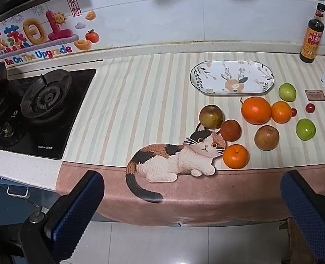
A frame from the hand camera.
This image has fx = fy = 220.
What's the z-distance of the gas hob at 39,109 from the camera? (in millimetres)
About 709 mm.
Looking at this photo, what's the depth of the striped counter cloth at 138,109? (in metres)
About 0.655 m.
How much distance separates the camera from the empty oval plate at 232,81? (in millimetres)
About 642 mm.
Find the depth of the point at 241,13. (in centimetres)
About 60.0 cm.
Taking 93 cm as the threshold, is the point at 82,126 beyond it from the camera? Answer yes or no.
No.
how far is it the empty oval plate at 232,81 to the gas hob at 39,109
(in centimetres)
About 69.6 cm.
